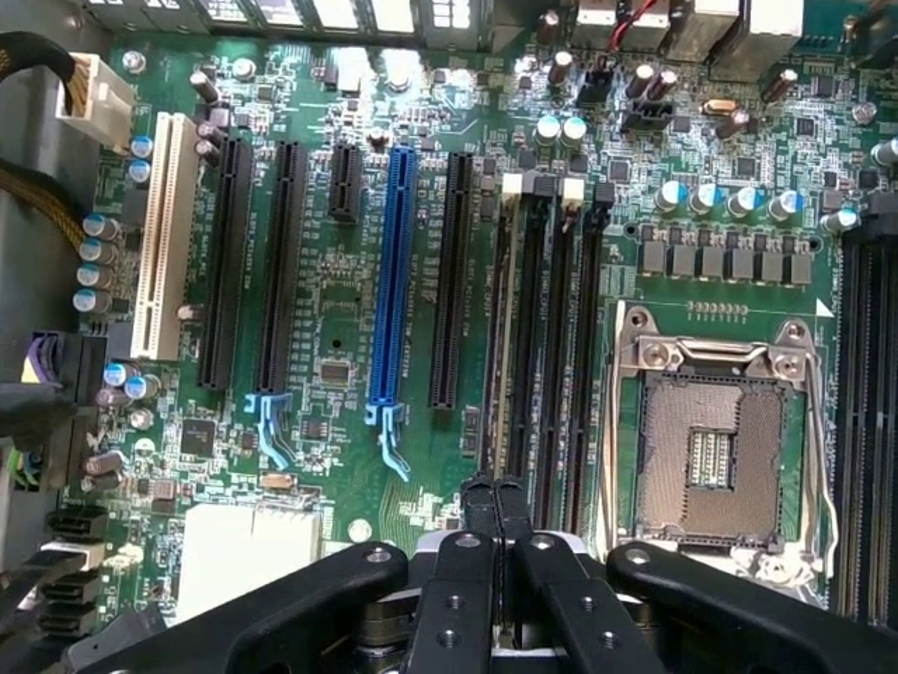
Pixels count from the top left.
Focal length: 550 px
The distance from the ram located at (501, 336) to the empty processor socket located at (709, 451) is 8 cm.
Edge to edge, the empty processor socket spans 5 cm.
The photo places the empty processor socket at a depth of 19 cm.
